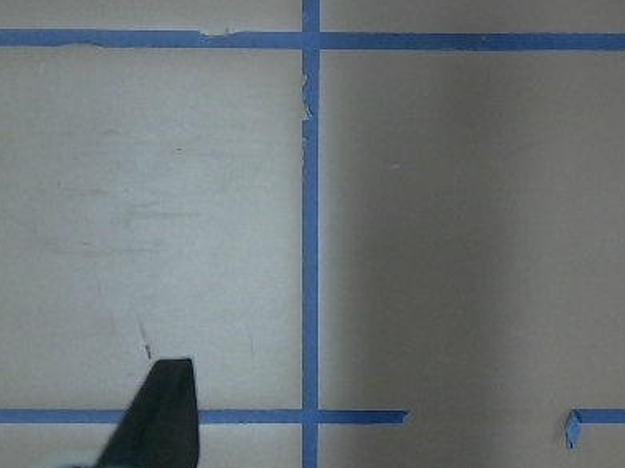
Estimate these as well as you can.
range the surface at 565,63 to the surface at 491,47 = 45 millimetres
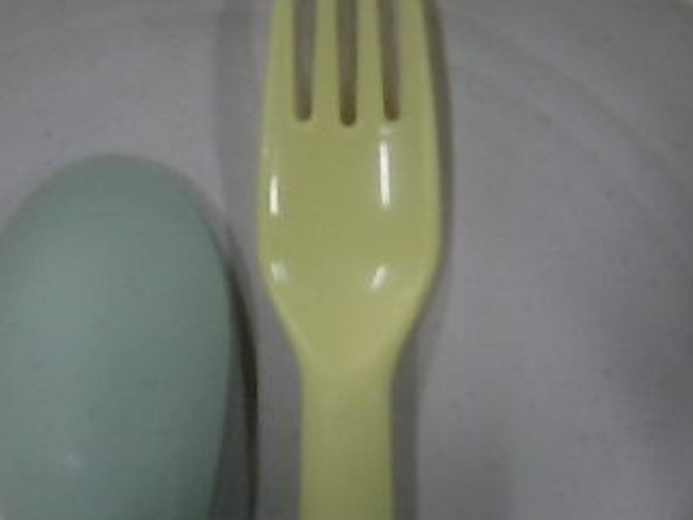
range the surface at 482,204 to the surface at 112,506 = 67 millimetres
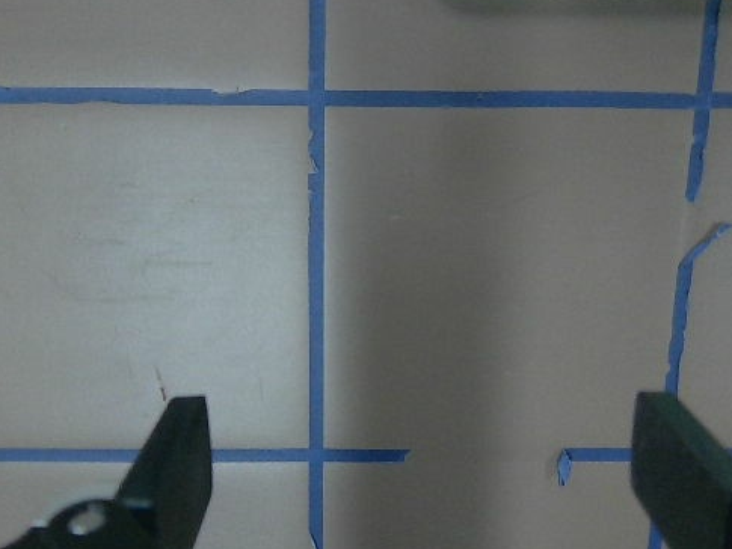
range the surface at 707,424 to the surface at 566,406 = 98 millimetres
